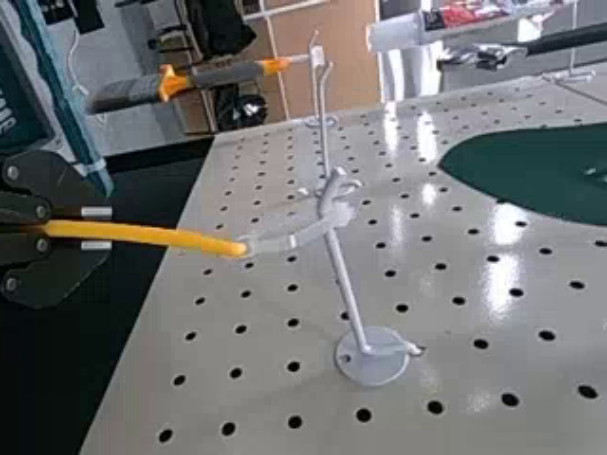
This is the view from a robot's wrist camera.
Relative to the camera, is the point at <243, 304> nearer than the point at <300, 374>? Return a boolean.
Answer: False
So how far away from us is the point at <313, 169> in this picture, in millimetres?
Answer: 394
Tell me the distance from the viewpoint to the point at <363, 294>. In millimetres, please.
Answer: 237
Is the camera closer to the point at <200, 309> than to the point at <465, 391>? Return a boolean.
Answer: False
